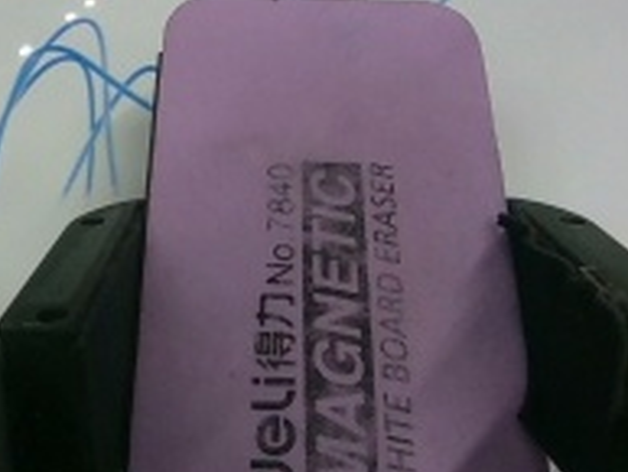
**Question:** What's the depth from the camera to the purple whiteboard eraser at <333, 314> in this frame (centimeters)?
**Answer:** Its depth is about 8.3 cm.

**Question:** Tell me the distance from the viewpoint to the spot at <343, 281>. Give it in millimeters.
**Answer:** The depth is 85 mm.

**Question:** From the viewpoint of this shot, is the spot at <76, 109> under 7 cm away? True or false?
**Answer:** false

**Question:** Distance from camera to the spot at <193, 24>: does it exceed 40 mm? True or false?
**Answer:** true

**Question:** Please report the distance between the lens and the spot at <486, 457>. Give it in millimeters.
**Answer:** 79 mm or so.

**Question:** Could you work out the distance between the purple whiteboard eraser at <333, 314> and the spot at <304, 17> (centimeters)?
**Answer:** Looks like 4.4 cm.

